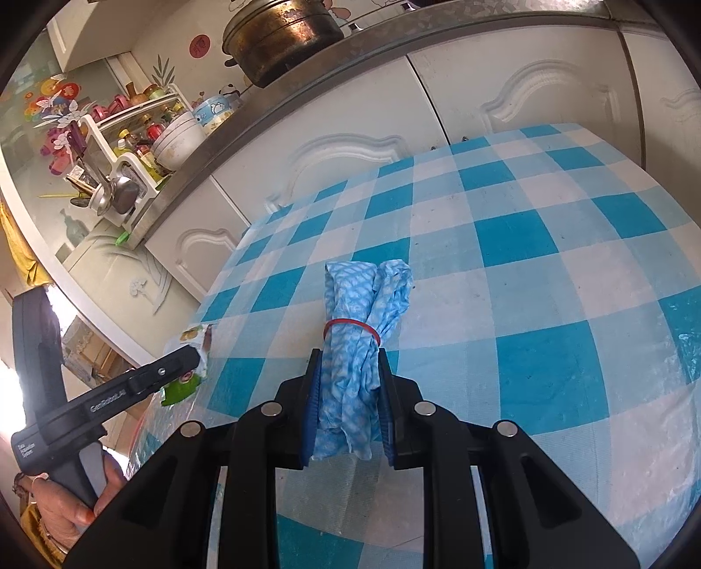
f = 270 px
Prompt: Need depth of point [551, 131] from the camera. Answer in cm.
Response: Point [551, 131] sits about 24.5 cm away.

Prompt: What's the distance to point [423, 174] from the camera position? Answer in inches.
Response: Looks like 12.0 in.

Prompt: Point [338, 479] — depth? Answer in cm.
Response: Roughly 11.5 cm from the viewpoint.

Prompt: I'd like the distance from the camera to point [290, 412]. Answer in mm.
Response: It's roughly 77 mm from the lens.

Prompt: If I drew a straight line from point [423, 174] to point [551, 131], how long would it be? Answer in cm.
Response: ~20.8 cm

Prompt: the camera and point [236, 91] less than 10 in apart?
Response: no

